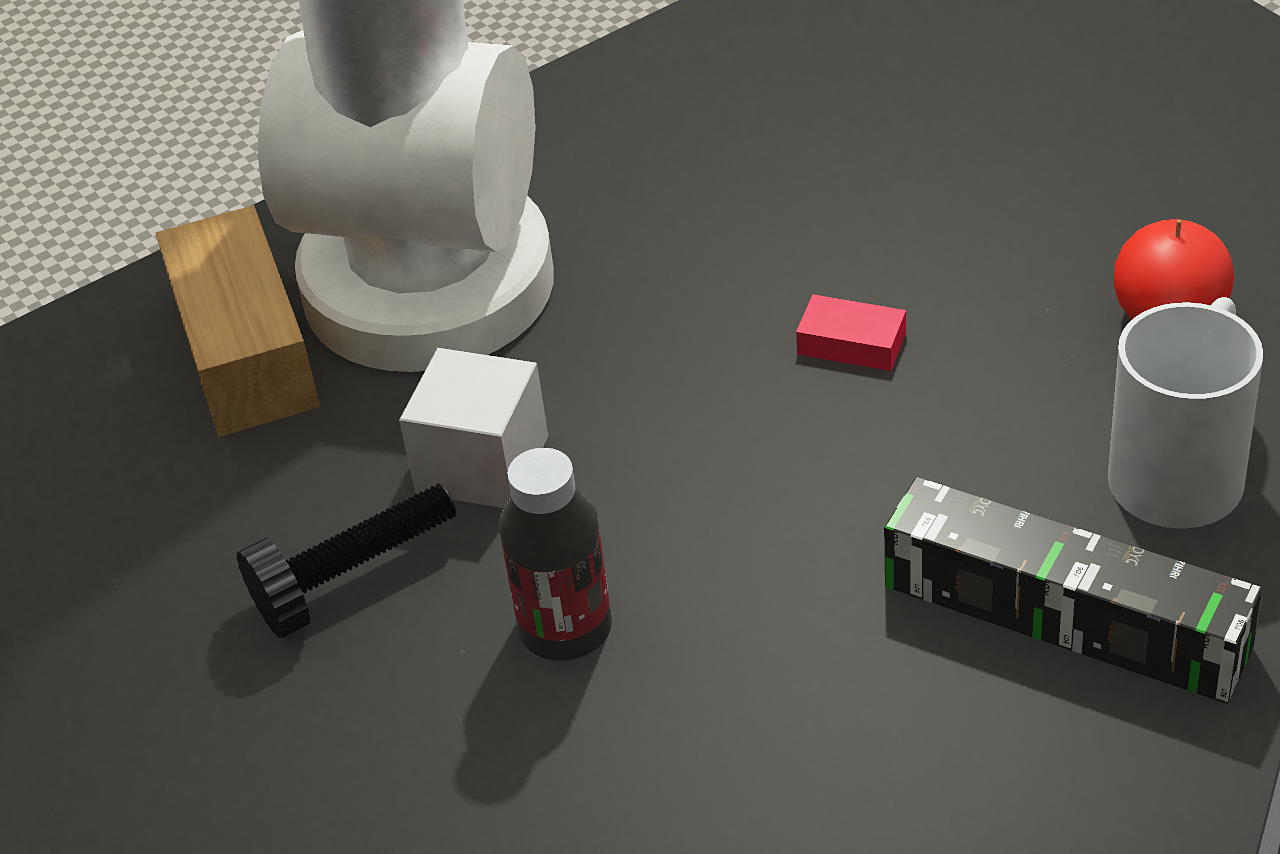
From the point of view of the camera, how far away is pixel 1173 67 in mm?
1424

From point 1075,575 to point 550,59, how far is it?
184.9cm

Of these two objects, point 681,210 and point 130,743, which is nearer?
point 130,743

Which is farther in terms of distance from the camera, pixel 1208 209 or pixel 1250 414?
pixel 1208 209

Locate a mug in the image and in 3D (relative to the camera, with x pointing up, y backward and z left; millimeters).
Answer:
(1182, 434), at (-4, -1110, -260)

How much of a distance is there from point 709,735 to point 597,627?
0.261ft

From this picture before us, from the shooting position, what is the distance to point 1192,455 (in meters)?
1.119

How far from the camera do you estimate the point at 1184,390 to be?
117.7 centimetres

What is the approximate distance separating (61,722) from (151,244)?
157.5cm

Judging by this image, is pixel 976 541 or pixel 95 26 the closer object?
pixel 976 541

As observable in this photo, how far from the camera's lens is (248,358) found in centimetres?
123.1

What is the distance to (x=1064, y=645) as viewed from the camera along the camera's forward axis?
110.5 centimetres

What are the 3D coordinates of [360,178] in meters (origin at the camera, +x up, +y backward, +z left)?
(0.130, -1.212, 0.146)

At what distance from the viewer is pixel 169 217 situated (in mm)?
2669

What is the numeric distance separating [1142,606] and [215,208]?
5.888 ft

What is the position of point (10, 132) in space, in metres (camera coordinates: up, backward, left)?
(0.357, -2.813, 0.763)

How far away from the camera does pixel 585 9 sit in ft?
9.507

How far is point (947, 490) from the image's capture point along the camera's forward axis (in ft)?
3.694

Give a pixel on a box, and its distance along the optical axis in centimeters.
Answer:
(1072, 588), 107.5 centimeters
